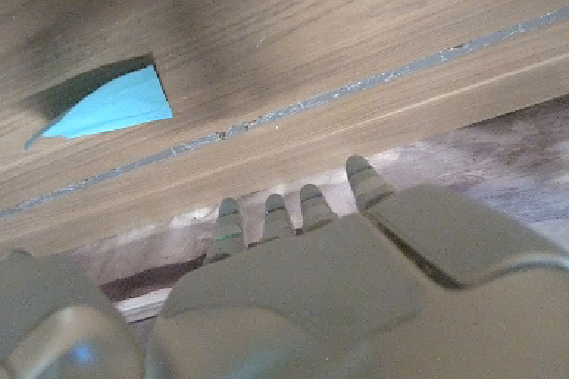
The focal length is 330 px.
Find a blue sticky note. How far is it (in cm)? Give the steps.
Location: (127, 103)
Opposite edges: (41, 136), (162, 90)
Size in pixels = √((162 - 41)² + (136 - 90)²) = 129 px
Real size ≈ 8.8 cm
Distance from the camera = focal length × real size / size in pixels = 330 × 8.8 / 129 = 22.5 cm
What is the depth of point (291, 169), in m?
0.481
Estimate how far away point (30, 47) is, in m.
0.152
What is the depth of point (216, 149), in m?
0.332
